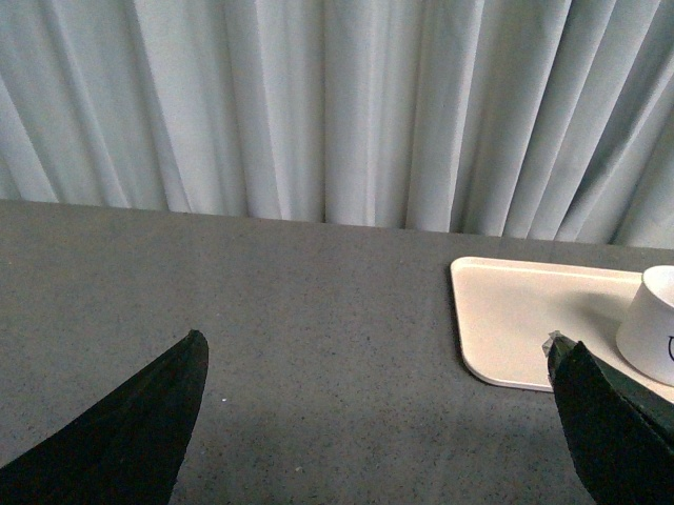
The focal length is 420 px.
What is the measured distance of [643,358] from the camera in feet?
1.27

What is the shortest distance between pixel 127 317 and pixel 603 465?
48.5 cm

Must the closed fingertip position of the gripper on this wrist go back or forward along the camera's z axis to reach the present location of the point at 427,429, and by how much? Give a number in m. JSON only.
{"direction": "forward", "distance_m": 0.248}

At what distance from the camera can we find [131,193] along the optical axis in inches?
27.96

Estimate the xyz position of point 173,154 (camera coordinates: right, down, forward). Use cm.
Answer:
(-24.3, -15.6, 62.4)

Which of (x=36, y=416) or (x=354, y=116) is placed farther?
(x=354, y=116)

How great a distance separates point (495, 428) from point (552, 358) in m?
0.29

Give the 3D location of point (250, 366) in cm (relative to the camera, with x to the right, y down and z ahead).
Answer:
(-8.4, 10.5, 40.8)

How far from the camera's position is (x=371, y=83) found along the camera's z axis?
548 mm

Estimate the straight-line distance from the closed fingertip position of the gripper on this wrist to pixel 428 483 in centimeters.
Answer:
26.0

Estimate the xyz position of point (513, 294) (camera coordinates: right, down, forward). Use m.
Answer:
(0.220, 0.044, 0.522)

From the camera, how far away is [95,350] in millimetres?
423

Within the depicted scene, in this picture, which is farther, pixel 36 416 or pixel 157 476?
pixel 36 416

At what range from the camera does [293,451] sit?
0.33m

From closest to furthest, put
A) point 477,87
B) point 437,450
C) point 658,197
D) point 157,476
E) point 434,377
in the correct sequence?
point 157,476
point 437,450
point 434,377
point 477,87
point 658,197

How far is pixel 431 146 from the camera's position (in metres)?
0.58

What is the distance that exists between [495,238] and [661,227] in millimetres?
239

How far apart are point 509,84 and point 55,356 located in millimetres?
602

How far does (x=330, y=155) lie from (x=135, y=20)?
0.30 m

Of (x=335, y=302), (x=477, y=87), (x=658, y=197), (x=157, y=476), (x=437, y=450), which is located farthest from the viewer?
(x=658, y=197)

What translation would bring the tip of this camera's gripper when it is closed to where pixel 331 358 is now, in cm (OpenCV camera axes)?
(-1.4, 7.8, 31.8)

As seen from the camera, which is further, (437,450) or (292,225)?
(292,225)

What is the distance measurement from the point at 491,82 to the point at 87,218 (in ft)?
2.15

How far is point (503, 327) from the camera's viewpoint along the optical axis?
1.522ft

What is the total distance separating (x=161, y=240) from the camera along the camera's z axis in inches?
25.01

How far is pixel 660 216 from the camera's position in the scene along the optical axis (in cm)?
60.9

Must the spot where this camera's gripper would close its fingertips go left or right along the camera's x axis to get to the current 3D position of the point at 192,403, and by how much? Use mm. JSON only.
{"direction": "left", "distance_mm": 40}
